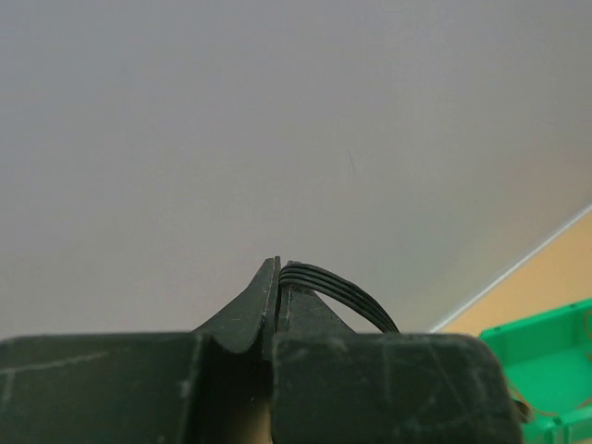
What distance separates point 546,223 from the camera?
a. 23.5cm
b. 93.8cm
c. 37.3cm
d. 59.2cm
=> d. 59.2cm
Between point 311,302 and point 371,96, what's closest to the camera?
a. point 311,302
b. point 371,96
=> a. point 311,302
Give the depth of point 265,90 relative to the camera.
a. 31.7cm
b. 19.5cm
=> a. 31.7cm
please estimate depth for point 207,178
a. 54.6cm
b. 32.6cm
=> b. 32.6cm
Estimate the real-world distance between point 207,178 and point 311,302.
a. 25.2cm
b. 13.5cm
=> a. 25.2cm
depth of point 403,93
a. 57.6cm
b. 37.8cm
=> b. 37.8cm
